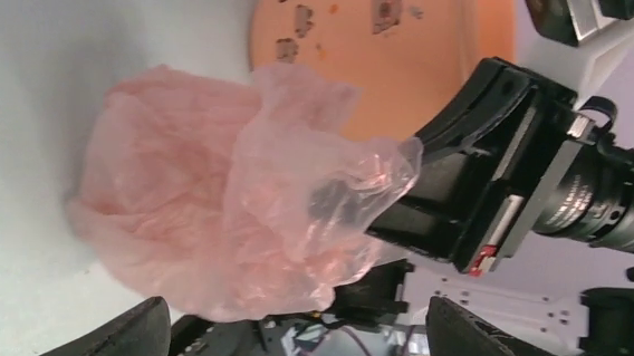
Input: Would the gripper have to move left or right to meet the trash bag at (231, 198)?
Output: left
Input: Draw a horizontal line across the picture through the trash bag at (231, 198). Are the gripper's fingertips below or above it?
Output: below
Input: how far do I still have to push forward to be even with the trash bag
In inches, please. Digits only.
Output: 4.4
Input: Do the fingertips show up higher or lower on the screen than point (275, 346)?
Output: higher
